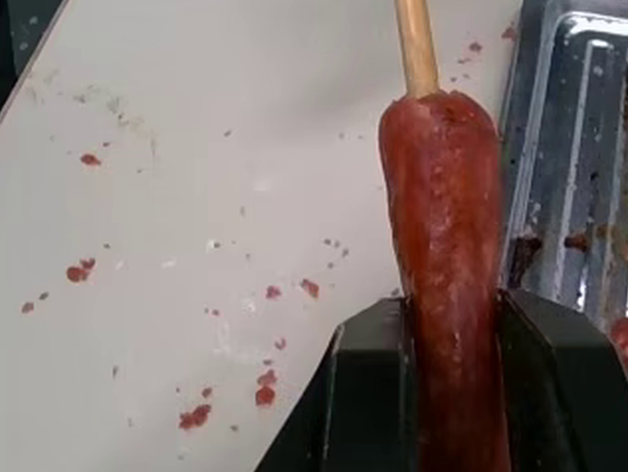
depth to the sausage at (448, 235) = 4 inches
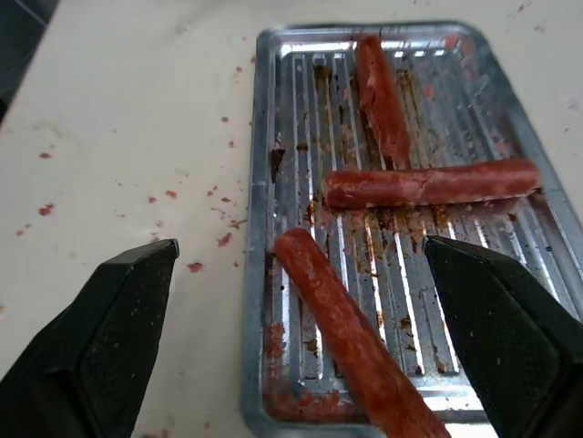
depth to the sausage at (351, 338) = 5 inches
